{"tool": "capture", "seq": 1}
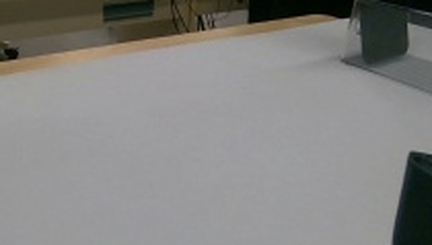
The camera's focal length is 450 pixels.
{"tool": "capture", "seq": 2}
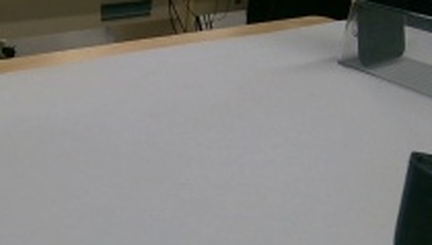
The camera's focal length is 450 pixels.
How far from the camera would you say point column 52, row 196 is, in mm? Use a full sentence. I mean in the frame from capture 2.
The camera is separated from point column 52, row 196 by 261 mm.
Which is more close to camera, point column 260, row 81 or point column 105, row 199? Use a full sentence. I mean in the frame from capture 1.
Between point column 260, row 81 and point column 105, row 199, the one closer to the camera is point column 105, row 199.
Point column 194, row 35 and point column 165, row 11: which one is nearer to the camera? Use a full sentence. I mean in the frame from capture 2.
Weighing point column 194, row 35 against point column 165, row 11 for camera distance, the nearer is point column 194, row 35.
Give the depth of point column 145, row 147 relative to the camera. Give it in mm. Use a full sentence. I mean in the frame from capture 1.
Point column 145, row 147 lies at roughly 329 mm from the camera.
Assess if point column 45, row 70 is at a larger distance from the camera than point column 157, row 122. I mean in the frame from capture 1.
yes
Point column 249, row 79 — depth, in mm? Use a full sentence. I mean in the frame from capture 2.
The photo places point column 249, row 79 at a depth of 474 mm.
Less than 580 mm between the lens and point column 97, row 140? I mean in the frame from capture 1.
yes
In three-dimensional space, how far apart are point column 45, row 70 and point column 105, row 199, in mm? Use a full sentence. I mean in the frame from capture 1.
The real-world distance between point column 45, row 70 and point column 105, row 199 is approximately 224 mm.
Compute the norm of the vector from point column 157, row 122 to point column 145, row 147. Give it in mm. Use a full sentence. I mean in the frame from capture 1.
Measured point to point, point column 157, row 122 and point column 145, row 147 are 40 mm apart.
